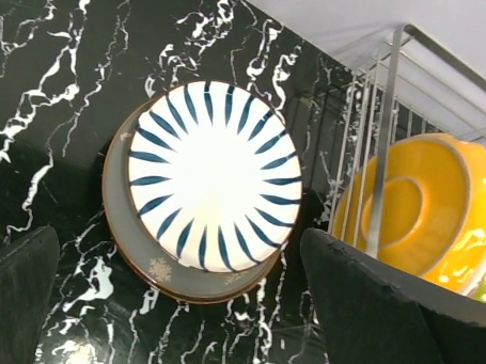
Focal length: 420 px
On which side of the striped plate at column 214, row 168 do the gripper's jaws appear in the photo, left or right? left
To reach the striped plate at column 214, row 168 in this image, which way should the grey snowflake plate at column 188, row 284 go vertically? up
